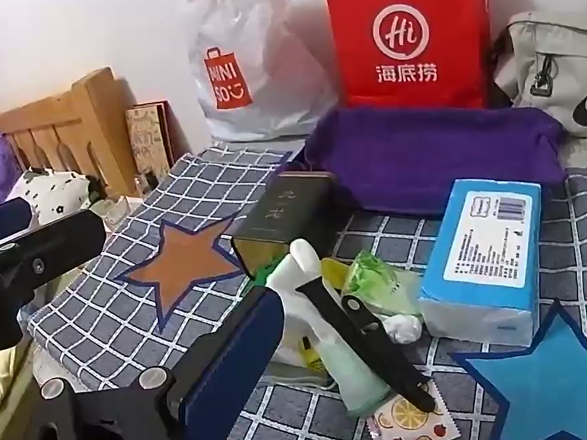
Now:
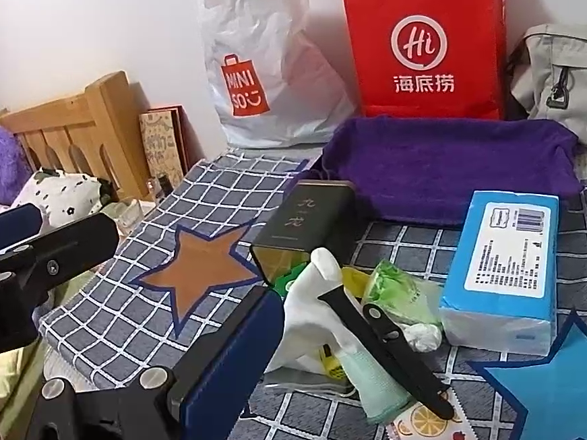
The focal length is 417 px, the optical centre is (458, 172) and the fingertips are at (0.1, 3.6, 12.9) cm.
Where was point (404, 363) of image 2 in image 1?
[383, 355]
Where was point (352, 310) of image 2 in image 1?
[331, 301]
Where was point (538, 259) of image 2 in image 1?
[518, 248]
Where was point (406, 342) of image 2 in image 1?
[386, 334]
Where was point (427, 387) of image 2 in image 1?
[407, 379]
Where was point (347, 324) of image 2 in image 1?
[325, 316]
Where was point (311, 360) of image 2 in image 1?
[290, 352]
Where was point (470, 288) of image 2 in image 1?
[449, 278]
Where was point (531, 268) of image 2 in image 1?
[511, 257]
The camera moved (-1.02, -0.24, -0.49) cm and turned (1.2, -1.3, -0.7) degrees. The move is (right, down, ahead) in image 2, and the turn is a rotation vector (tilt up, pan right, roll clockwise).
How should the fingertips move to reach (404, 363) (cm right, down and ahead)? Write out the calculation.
Match in image 1: (383, 355)
Lens distortion: too large to triangulate
Depth ≈ 29.5 cm
Right of the camera ≈ -4.2 cm
Down from the camera ≈ 14.7 cm
Offset = (right, down, depth) - fingertips = (-4.2, 14.7, 29.5) - (0.1, 3.6, 12.9) = (-4.3, 11.1, 16.6) cm
Between the fingers? no
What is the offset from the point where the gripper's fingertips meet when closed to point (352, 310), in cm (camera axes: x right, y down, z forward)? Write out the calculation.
Match in image 1: (331, 301)
Lens distortion: too large to triangulate
Depth ≈ 30.3 cm
Right of the camera ≈ -8.2 cm
Down from the camera ≈ 10.7 cm
Offset = (right, down, depth) - fingertips = (-8.2, 10.7, 30.3) - (0.1, 3.6, 12.9) = (-8.3, 7.1, 17.4) cm
Between the fingers? no
